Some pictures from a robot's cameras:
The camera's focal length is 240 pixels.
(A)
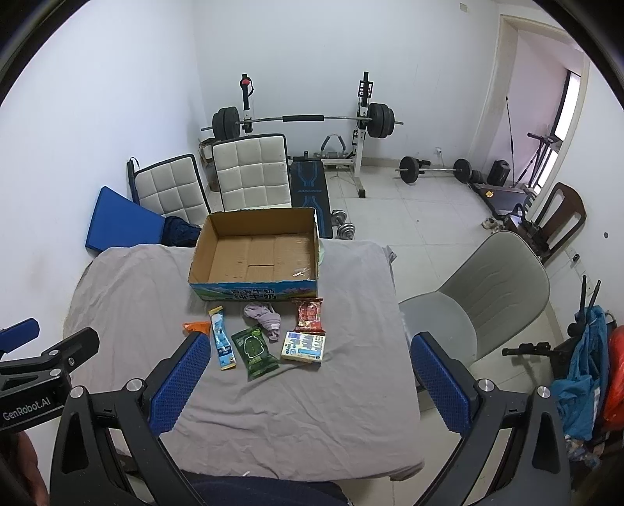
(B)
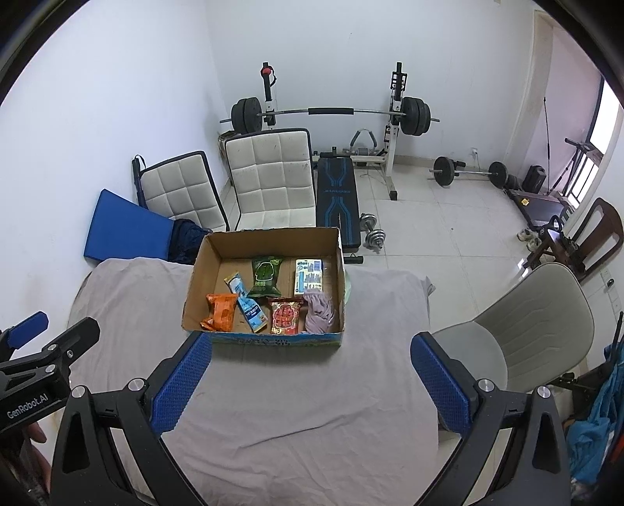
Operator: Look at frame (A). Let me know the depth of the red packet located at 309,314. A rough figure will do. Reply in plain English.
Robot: Roughly 693 mm.
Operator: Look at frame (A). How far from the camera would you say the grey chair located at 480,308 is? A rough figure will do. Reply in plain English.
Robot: Around 844 mm.
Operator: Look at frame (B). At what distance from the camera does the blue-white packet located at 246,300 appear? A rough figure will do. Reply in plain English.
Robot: Its depth is about 552 mm.
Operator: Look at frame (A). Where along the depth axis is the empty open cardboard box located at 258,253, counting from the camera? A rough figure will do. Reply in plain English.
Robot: 824 mm from the camera.
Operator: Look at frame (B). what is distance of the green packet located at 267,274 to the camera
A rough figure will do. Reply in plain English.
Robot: Close to 570 mm.
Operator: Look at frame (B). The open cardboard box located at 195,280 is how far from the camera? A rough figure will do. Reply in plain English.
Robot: 510 mm or so.
